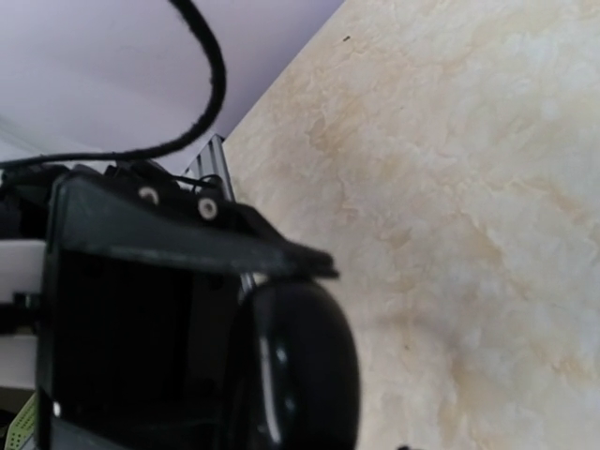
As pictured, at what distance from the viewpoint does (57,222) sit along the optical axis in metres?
0.138

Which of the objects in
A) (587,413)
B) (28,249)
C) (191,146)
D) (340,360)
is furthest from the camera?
(191,146)

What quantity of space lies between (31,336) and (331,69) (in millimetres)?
463

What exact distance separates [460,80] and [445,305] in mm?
187

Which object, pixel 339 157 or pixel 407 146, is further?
pixel 339 157

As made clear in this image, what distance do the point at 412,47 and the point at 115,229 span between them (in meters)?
0.386

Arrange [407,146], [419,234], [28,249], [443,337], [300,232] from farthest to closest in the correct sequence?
1. [300,232]
2. [407,146]
3. [419,234]
4. [443,337]
5. [28,249]

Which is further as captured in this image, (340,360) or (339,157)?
(339,157)

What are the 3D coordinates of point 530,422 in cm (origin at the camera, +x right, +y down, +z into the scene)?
(11.5, 9.7, 21.1)

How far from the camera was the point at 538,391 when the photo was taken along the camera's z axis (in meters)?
0.215

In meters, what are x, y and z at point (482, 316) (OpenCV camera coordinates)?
(0.106, 0.052, 0.259)

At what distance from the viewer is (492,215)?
284 mm

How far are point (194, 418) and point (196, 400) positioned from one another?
1.3 centimetres

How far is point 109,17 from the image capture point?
1.915 ft

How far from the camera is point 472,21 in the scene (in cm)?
38.3

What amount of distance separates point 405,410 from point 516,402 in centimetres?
6.9

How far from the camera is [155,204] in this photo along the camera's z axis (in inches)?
4.98

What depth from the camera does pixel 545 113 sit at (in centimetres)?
28.6

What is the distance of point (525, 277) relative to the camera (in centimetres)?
25.0

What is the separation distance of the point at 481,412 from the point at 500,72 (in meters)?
0.240

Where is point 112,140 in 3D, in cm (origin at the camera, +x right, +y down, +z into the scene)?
(-27.9, -12.9, 69.4)

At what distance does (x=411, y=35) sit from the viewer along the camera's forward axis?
1.456ft

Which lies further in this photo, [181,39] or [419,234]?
[181,39]
